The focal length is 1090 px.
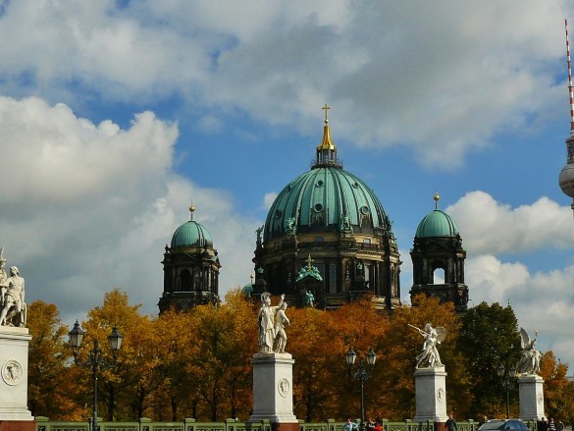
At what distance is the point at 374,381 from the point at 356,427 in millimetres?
27523

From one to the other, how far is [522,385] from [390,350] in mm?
17128

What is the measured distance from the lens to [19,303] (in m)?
32.5

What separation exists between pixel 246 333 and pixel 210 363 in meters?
4.13

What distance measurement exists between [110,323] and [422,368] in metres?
26.9

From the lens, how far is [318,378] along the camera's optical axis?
247ft

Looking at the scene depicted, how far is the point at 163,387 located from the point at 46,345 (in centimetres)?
996

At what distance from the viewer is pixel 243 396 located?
73302 mm

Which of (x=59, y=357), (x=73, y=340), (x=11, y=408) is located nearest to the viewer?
(x=11, y=408)

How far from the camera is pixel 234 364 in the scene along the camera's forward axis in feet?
243

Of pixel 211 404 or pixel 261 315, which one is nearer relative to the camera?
pixel 261 315

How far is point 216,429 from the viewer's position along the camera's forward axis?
127 feet

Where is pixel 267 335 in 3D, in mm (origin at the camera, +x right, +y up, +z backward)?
(-757, -4622, -42087)

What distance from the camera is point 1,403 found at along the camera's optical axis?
31257 millimetres

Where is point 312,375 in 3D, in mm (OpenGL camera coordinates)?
(1773, -11112, -75703)

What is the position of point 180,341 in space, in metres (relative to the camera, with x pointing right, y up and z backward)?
(-7.31, -8.58, -74.54)

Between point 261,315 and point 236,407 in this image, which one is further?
point 236,407

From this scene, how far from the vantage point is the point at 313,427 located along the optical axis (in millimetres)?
44215

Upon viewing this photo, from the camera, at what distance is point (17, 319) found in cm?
3256

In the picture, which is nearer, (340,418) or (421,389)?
(421,389)

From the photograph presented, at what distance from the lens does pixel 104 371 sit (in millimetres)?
65692

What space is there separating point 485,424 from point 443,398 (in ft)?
14.3

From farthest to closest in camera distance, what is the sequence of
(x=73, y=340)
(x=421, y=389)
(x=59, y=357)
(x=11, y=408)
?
(x=59, y=357)
(x=421, y=389)
(x=73, y=340)
(x=11, y=408)
